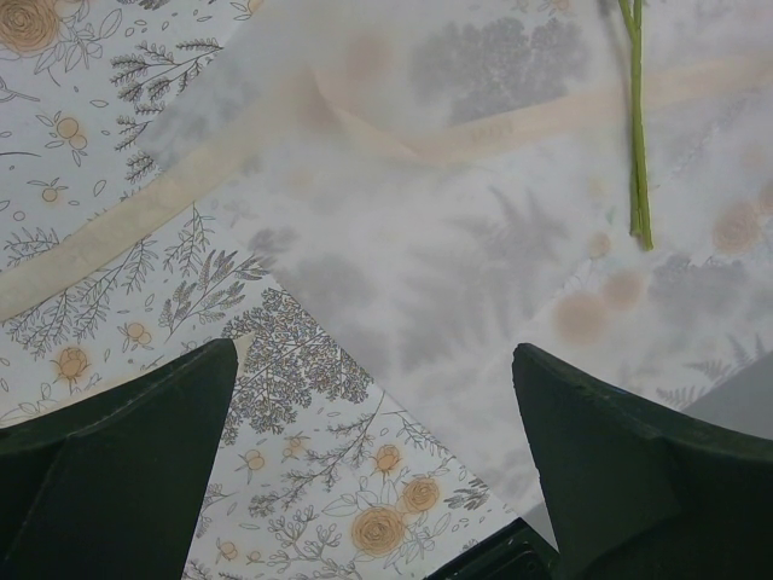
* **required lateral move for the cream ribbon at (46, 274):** left
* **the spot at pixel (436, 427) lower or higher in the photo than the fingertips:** lower
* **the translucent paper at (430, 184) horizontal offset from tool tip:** right by 3.7 centimeters
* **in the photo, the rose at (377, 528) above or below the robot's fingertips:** below
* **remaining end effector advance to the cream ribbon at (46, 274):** 11.5 centimeters
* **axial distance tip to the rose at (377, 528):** 0.8 centimeters
